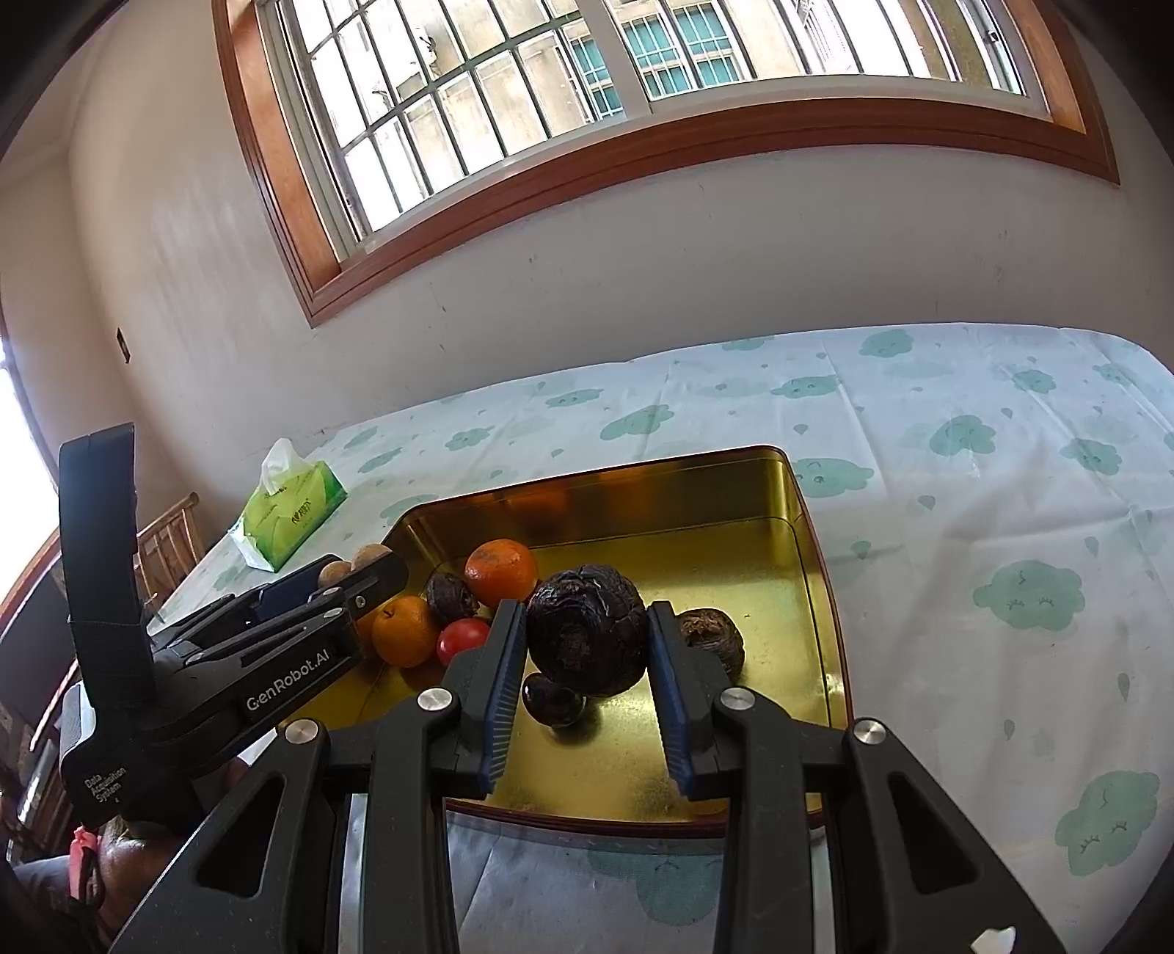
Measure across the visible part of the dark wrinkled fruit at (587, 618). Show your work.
Actual size ≈ 3.5 cm
Edges: (587, 565), (587, 695)
Apparent size = 695 - 565 = 130 px
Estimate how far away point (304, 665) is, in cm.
11.1
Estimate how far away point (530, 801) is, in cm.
15.4
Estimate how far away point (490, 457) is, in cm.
43.4
